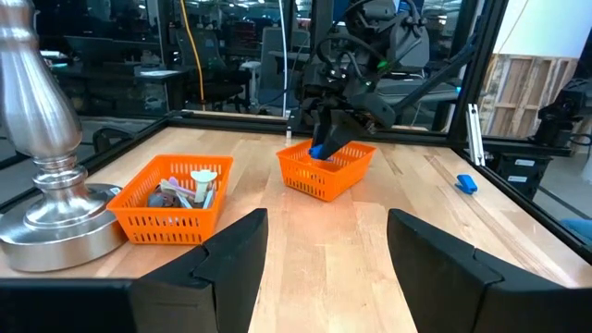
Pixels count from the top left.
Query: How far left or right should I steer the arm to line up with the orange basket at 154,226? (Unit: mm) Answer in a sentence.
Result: It's 170 millimetres left.
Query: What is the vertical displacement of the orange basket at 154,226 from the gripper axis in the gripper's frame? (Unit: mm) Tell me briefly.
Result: Target offset 116 millimetres down.
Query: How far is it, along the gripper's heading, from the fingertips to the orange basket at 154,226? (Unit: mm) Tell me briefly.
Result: Roughly 191 millimetres.
